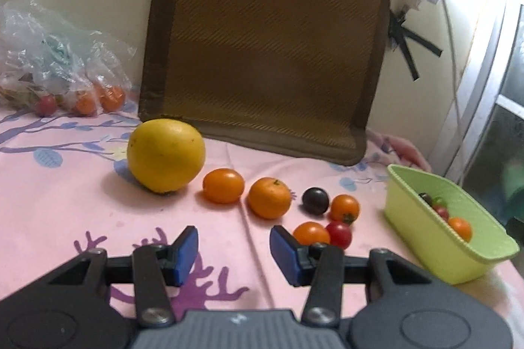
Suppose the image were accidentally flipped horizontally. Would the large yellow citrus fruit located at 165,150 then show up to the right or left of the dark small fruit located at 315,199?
Right

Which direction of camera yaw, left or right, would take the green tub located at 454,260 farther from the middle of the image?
Left

